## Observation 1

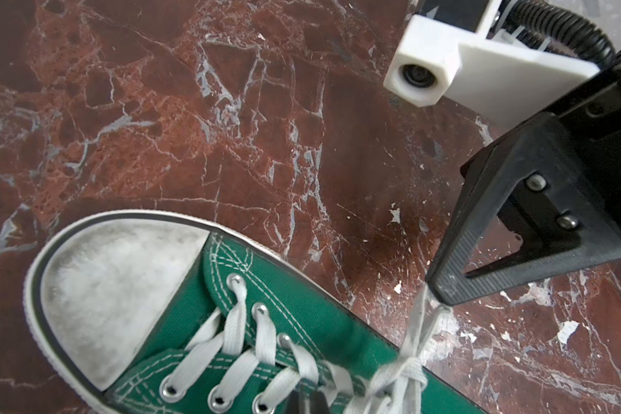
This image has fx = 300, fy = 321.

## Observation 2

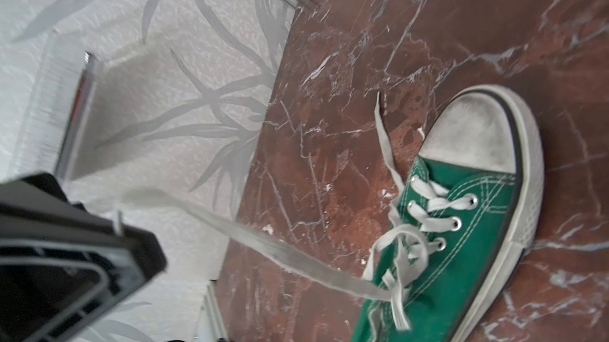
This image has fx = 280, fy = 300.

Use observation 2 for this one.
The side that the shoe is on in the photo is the right.
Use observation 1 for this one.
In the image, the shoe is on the left.
